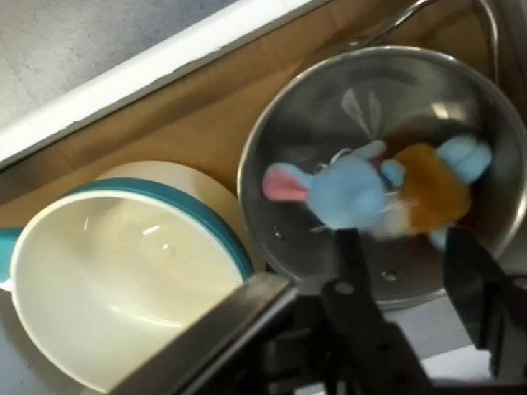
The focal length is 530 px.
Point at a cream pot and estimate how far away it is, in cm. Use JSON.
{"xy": [124, 265], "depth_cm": 32.4}
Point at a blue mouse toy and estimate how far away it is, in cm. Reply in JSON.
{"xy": [345, 197], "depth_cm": 26.5}
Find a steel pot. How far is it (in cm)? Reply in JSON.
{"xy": [314, 118], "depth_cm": 25.9}
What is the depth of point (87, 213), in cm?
30.6
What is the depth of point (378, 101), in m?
0.26
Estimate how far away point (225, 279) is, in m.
0.31
